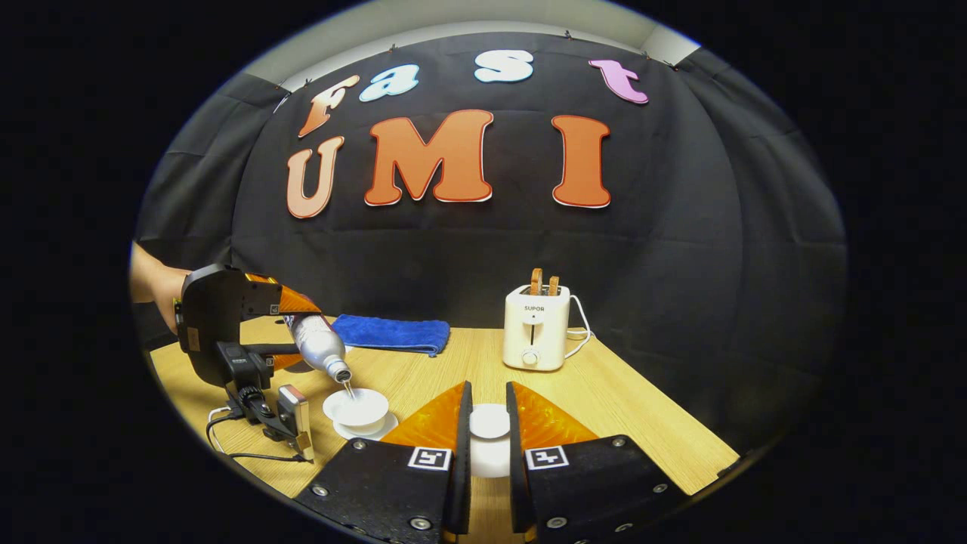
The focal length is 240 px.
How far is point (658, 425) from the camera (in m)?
0.202
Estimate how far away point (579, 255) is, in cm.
58.7
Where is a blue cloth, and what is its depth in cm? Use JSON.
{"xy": [421, 337], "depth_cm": 57.8}
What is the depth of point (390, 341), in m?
0.553
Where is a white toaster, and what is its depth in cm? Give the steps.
Position in the image: (535, 312)
Endpoints: (504, 326), (566, 329)
Size in the image = √((566 − 504)² + (329 − 326)²) = 62 px
Physical size ≈ 11.7 cm
Depth = focal length × physical size ÷ size in the image = 240 × 11.7 ÷ 62 = 45.3 cm
